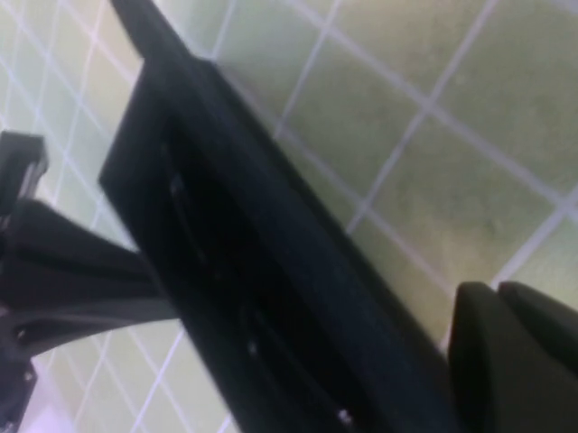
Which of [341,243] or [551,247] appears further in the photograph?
[341,243]

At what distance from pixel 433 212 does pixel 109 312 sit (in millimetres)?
123

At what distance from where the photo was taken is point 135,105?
22.0 centimetres

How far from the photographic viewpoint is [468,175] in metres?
0.159

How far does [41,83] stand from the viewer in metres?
0.365

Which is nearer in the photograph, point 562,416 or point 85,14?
point 562,416

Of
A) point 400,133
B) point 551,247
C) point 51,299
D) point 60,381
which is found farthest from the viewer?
point 60,381

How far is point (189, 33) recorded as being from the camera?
245mm

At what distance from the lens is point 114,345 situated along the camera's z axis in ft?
1.079

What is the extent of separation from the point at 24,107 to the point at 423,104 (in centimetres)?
32.0

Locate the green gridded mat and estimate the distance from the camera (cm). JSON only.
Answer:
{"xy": [433, 135], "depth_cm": 16.5}

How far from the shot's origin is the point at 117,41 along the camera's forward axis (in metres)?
0.290

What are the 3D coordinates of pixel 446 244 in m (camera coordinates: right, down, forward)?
(0.048, 0.005, 0.167)

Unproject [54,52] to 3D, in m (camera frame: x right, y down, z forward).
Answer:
(-0.146, -0.110, 0.346)

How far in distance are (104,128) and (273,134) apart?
140mm

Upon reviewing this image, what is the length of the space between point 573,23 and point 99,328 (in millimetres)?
183

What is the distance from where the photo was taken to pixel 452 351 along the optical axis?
0.119 metres

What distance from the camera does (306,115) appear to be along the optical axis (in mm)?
201
